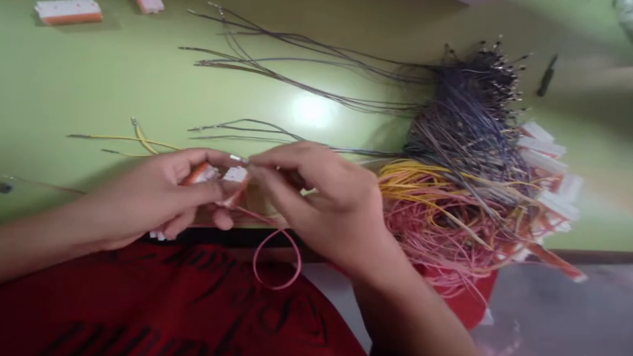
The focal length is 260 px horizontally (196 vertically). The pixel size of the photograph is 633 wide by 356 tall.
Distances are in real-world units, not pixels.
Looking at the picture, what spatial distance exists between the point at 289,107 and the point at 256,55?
8.2 centimetres

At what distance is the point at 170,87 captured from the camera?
8.15 inches

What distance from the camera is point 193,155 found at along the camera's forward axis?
0.20 m

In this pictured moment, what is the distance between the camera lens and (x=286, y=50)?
0.25 m

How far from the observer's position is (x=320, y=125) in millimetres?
289

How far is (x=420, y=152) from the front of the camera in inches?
12.27

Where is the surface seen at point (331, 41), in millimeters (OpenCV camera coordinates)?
(25, -247, 325)

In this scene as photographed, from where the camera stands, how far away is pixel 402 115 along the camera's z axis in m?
0.35

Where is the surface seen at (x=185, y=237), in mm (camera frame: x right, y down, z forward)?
(-111, 67, 220)

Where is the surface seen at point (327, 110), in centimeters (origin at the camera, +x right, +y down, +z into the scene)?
(1.4, -10.1, 29.0)

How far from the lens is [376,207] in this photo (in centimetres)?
16.5

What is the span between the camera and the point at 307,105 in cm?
27.7

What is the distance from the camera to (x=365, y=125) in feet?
1.05
